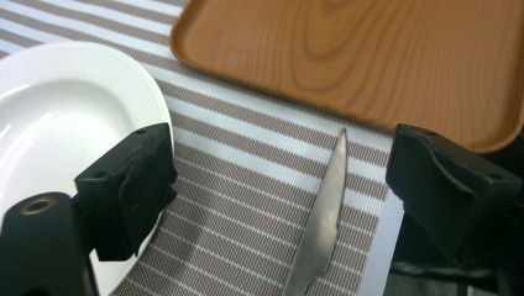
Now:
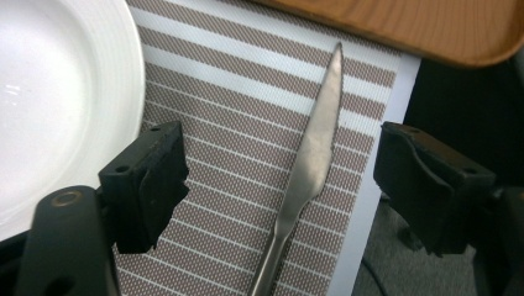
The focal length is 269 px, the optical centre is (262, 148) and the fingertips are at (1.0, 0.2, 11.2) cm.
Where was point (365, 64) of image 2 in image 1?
[368, 148]
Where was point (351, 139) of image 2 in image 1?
[356, 218]
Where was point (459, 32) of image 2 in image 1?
[456, 121]
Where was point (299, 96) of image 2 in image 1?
[307, 176]
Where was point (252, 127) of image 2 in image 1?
[264, 203]
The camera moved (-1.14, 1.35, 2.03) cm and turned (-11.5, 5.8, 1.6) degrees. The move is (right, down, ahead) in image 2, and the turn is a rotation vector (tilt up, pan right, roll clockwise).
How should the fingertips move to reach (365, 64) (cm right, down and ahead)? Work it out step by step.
Same point in image 1: (368, 148)
Lens distortion: small
With the camera's turn undone = (368, 148) rotated by (11.5, -5.8, -1.6) degrees = (339, 92)
Disparity in y = 92 - 64 = 28 px
Pixels from centre = 92 - 148 = -56 px
Depth = (focal length * move down - pixels from centre * move ahead) / disparity = (269 * 1.35 - (-56) * 2.03) / 28 = (363.15 - (-113.68)) / 28 = 476.83 / 28 = 17.0 cm
Right of the camera = (x - centre x) * depth / focal length = (365 - 262) * 17.0 / 269 = 6.5 cm
Down from the camera = (y - centre y) * depth / focal length = (64 - 148) * 17.0 / 269 = -5.3 cm
Offset = (right, down, depth) - fingertips = (6.5, -5.3, 17.0) - (1.0, 0.2, 11.2) = (5.5, -5.5, 5.8) cm
Between the fingers? no
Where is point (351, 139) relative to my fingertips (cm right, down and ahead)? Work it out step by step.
Same point in image 1: (356, 218)
Lens distortion: small
With the camera's turn undone = (356, 218) rotated by (11.5, -5.8, -1.6) degrees = (325, 159)
Disparity in x = 325 - 351 = -26 px
Pixels from centre = 325 - 262 = 63 px
Depth = (focal length * move right - pixels from centre * move ahead) / disparity = (269 * (-1.14) - 63 * 2.03) / (-26) = (-306.66 - 127.89) / (-26) = -434.55 / (-26) = 16.7 cm
Right of the camera = (x - centre x) * depth / focal length = (351 - 262) * 16.7 / 269 = 5.5 cm
Down from the camera = (y - centre y) * depth / focal length = (139 - 148) * 16.7 / 269 = -0.6 cm
Offset = (right, down, depth) - fingertips = (5.5, -0.6, 16.7) - (1.0, 0.2, 11.2) = (4.5, -0.8, 5.5) cm
Between the fingers? no
